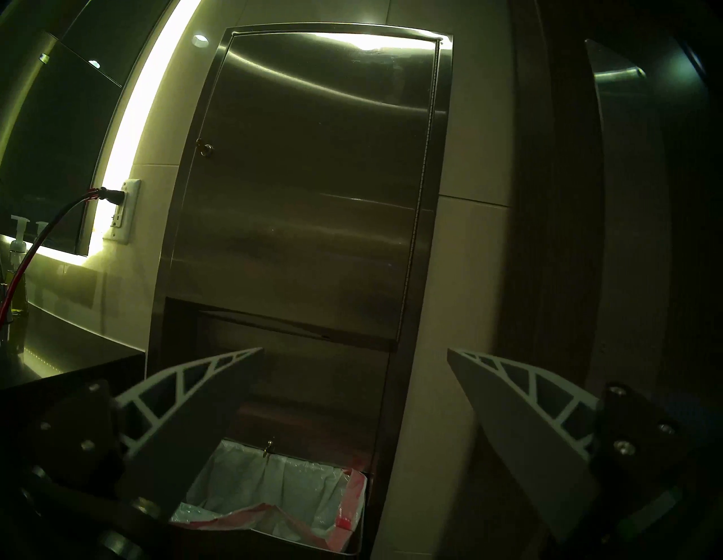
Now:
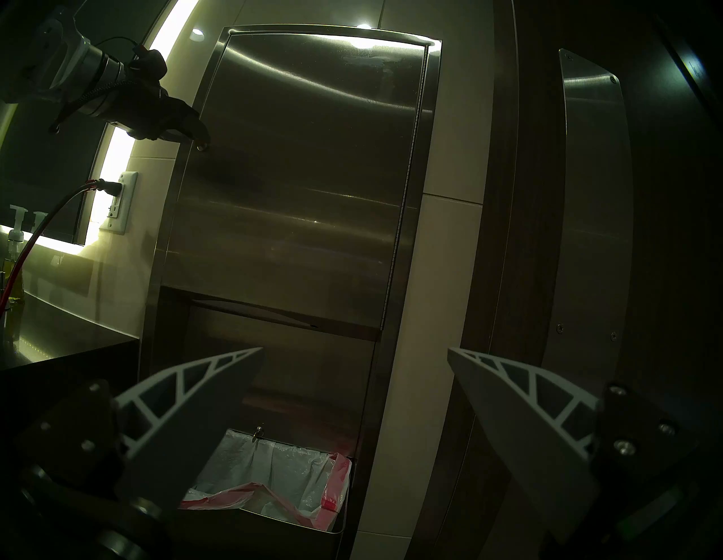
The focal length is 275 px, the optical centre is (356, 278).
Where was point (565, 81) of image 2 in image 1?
[596, 75]
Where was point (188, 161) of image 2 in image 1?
[192, 167]
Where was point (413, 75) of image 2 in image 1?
[425, 71]
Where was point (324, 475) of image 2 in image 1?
[338, 491]
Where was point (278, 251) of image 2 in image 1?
[287, 259]
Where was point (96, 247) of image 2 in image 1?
[100, 258]
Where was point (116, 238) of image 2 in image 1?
[120, 248]
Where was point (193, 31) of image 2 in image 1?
[196, 36]
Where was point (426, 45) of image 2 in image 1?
[437, 41]
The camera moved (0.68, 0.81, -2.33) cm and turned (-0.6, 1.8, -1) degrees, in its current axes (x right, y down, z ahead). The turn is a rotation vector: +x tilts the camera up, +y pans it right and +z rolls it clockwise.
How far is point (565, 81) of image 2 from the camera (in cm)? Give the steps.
Match in image 1: (596, 75)
Lens distortion: too large to triangulate
Depth ≈ 17.9 cm
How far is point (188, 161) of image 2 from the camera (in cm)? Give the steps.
Match in image 1: (192, 167)
Lens distortion: too large to triangulate
Depth ≈ 44.7 cm
